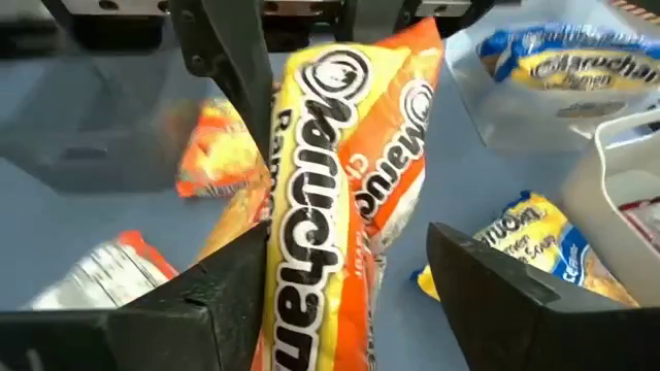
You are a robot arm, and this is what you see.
the surface at 512,302 z distance from camera (centimeters):
6.7
point-to-point distance the surface at 266,312–the surface at 512,302 (centimeters):
5.4
farther one between the surface at 123,206 and the surface at 266,312:
surface at 123,206
the surface at 628,284 depth from viewpoint (centimeters):
21.9
the surface at 628,284–the surface at 576,107 distance (centimeters):
13.8
